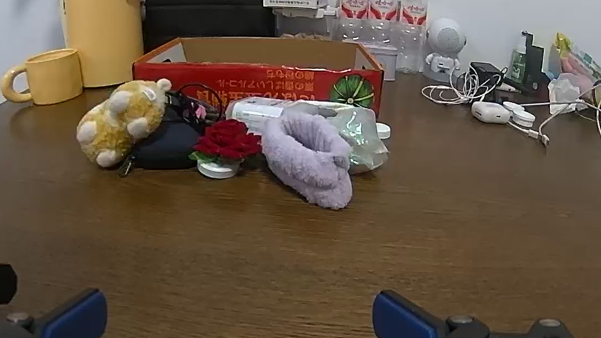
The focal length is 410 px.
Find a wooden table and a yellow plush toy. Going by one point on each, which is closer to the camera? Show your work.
Wooden table: at (240, 240), depth ≈ 29.7 cm
Yellow plush toy: at (122, 124), depth ≈ 36.3 cm
Comparison: 29.7 < 36.3
Closer to the camera: wooden table
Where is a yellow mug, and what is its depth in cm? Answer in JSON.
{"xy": [48, 77], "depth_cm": 58.1}
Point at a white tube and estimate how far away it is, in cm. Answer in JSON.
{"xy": [257, 110], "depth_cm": 40.8}
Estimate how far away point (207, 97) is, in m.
0.51
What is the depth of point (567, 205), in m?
0.33
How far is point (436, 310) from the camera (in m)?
0.23
